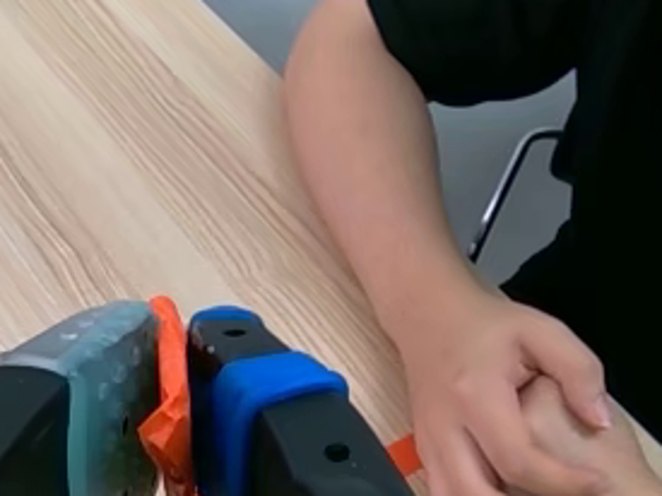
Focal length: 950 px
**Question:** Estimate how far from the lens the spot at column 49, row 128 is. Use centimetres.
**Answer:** roughly 62.8 centimetres

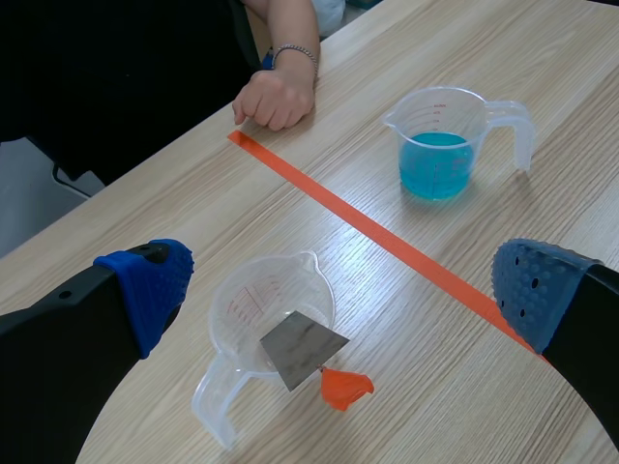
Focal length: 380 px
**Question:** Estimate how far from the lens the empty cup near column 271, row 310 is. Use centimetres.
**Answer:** roughly 35.0 centimetres

